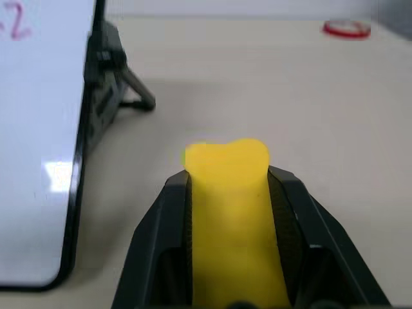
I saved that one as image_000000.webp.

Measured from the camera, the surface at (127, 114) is twenty-three centimetres away.
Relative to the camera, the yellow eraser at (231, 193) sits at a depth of nine centimetres.
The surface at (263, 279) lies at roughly eight centimetres from the camera.
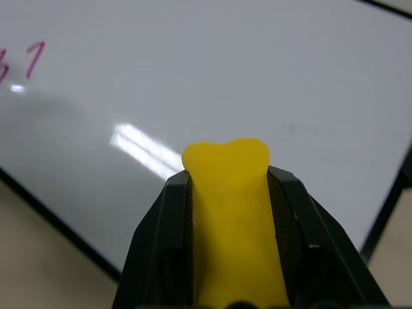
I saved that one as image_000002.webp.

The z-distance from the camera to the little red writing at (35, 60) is fifteen centimetres.
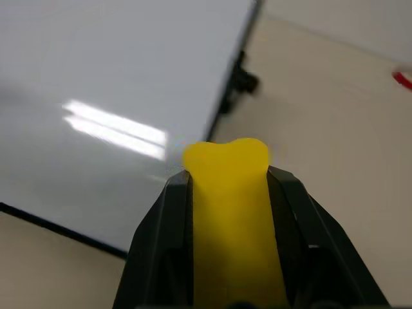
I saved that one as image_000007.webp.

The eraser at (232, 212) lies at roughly nine centimetres from the camera.
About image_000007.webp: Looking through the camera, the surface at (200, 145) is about ten centimetres away.
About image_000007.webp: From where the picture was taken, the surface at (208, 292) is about eight centimetres away.
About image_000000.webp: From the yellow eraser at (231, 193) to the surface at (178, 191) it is two centimetres.
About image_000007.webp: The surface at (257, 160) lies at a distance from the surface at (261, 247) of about three centimetres.
